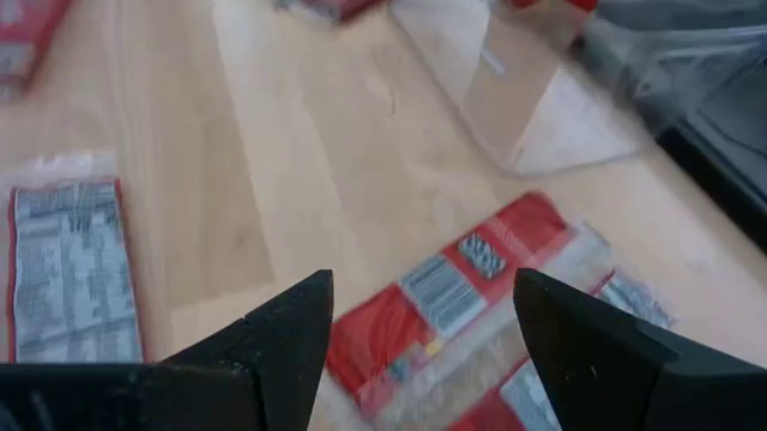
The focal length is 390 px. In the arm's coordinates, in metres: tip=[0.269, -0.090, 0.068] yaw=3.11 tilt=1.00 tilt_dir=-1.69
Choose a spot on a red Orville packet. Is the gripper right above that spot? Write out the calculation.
Red Orville packet: pixel (19, 35)
Going straight down, the gripper lands at: (387, 355)
Offset right in the image ~ -0.231 m
Offset up in the image ~ 0.181 m
Image right, in the arm's axes = (cos(yaw), sin(yaw)) = (cos(3.11), sin(3.11)) = (-1.000, 0.032)
Image up, in the arm's axes = (-sin(yaw), cos(yaw)) = (-0.032, -1.000)
Move = offset right * image right + offset up * image up = -0.231 * (-1.000, 0.032) + 0.181 * (-0.032, -1.000) = (0.225, -0.188) m
Goal = tip + move = (0.269, -0.090) + (0.225, -0.188) = (0.494, -0.278) m
Length of the move = sqrt(0.225**2 + (-0.188)**2) = 0.293 m
Lined up (within 0.02 m)? 0.293 >= 0.02, so no
